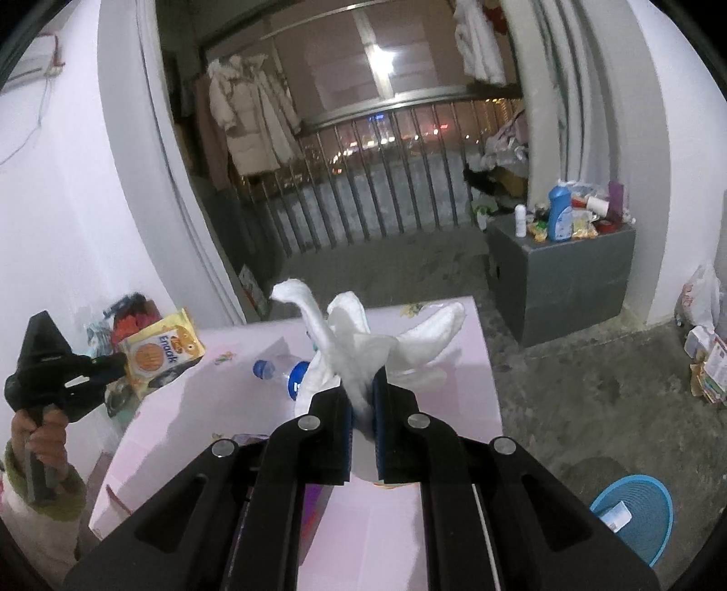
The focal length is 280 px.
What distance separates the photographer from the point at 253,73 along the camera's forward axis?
1.365m

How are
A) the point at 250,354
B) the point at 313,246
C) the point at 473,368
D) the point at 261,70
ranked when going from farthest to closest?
the point at 313,246 → the point at 261,70 → the point at 250,354 → the point at 473,368

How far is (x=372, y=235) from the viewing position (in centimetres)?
240.2

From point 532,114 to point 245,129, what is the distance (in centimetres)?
163.4

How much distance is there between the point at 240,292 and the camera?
1438 mm

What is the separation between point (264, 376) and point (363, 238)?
2.139 m

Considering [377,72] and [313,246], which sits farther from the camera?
[313,246]

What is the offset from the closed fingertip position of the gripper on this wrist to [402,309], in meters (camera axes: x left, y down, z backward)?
(-0.078, -0.018, -0.386)

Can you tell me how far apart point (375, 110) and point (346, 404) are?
2.246 metres

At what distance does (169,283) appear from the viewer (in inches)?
43.98

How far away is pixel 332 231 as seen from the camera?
8.089ft

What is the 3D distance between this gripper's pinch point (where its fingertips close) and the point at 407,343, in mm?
27

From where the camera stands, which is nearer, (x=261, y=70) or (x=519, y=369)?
(x=519, y=369)

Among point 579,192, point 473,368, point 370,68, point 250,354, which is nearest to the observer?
point 473,368

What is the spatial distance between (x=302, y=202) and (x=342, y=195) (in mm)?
373

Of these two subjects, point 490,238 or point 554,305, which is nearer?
point 554,305

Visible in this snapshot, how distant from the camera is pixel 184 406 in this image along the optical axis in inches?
17.20

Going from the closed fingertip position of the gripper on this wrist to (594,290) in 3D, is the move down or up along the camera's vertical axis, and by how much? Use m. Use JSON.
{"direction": "up", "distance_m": 0.072}

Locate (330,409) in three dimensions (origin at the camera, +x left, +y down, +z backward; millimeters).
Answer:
(10, 36, -86)

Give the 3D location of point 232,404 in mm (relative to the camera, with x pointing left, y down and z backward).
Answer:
(216, 177, -418)

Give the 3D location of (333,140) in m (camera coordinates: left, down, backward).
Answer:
(0.214, -1.277, -1.992)

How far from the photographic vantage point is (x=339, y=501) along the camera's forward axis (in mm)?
249

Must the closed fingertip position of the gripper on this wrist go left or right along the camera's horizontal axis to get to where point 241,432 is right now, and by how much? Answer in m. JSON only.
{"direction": "left", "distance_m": 0.179}

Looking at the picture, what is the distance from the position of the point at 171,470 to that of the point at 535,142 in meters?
1.416

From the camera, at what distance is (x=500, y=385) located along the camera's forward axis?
836 millimetres

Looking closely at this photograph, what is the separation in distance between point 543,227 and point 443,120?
1.465 m

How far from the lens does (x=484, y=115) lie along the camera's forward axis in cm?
162.2
